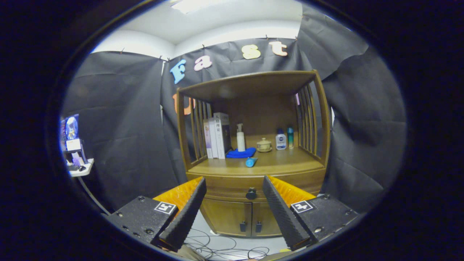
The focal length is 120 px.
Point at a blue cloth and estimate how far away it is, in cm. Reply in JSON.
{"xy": [234, 154], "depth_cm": 60.3}
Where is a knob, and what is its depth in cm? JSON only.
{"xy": [250, 196], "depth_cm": 35.2}
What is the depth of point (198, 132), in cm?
56.5
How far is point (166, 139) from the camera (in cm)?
110.2
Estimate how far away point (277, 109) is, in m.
0.662
